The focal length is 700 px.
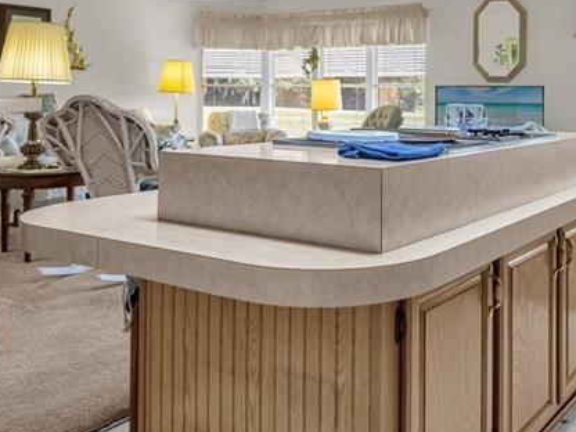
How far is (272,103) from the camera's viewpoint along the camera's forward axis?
9258 millimetres

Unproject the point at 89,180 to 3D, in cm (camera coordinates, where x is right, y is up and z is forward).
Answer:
(-100, 21, 404)

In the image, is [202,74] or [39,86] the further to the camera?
[202,74]

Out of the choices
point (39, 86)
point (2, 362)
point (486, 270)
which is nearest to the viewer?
point (486, 270)

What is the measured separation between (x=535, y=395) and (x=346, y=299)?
1061 millimetres

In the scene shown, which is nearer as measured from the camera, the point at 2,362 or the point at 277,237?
the point at 277,237

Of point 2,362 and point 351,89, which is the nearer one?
point 2,362

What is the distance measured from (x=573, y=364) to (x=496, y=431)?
619 mm

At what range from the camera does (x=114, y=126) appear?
384cm

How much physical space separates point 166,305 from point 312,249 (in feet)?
1.54

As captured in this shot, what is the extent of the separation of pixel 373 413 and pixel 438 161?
1.66 feet

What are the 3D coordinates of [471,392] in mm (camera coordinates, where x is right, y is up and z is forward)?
(437, -416, 1681)

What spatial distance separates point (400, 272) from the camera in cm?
124

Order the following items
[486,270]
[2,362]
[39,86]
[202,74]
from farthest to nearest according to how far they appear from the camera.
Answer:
[202,74] → [39,86] → [2,362] → [486,270]

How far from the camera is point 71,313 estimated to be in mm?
3820

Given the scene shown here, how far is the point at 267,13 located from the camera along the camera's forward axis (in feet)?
29.2

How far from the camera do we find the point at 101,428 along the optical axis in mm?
2611

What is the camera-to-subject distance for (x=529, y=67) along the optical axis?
6586mm

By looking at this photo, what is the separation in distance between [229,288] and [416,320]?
1.24ft

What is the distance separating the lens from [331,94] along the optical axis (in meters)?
7.83

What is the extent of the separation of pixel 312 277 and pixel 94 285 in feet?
10.8

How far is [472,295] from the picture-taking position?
5.34 feet

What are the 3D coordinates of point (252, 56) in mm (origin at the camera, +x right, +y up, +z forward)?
(-428, 2070, 9214)
